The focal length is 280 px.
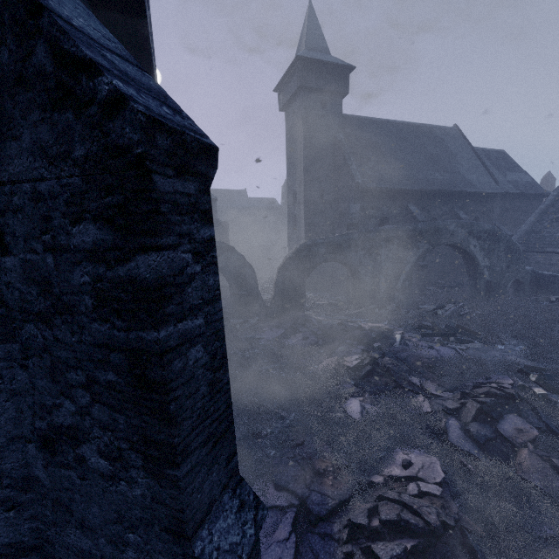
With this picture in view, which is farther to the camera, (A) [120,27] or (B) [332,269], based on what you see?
(B) [332,269]

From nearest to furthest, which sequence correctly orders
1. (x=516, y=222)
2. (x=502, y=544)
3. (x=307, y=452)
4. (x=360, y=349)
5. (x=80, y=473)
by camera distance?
(x=80, y=473) < (x=502, y=544) < (x=307, y=452) < (x=360, y=349) < (x=516, y=222)

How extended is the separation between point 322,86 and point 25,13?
2104 centimetres

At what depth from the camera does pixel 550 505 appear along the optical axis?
4.45m

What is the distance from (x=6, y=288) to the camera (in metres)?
2.01

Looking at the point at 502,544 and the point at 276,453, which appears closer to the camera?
the point at 502,544

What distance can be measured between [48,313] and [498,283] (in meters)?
20.8

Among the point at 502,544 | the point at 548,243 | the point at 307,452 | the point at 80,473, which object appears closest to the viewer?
the point at 80,473

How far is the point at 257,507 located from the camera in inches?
87.7

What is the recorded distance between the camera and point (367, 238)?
1409cm

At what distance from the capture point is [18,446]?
2205mm

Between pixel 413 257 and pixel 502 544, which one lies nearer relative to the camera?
pixel 502 544

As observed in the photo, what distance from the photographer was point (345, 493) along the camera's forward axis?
4.34 m

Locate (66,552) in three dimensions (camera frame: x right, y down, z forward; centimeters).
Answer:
(-172, 220, 225)

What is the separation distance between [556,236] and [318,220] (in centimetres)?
1609

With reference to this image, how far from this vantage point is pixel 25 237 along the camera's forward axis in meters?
1.84

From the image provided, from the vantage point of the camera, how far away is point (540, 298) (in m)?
16.0

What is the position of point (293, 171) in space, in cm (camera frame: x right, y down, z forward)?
(107, -798, 2067)

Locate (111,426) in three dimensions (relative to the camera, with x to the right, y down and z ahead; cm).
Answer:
(-113, 99, 187)

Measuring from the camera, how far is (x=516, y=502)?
418 cm

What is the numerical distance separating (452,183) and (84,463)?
24.7 meters

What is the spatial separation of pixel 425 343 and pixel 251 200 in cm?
5056

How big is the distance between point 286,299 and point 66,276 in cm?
1191
